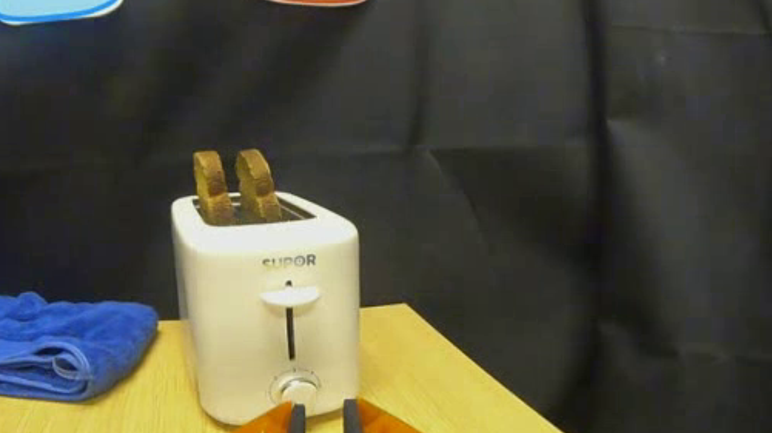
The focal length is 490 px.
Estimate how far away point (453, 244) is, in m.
0.61
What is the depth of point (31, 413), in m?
0.31
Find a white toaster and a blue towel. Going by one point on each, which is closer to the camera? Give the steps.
White toaster: pixel (264, 271), depth ≈ 30.9 cm
Blue towel: pixel (25, 345), depth ≈ 36.7 cm
Depths: 30.9 < 36.7
Closer: white toaster
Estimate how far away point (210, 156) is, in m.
0.39
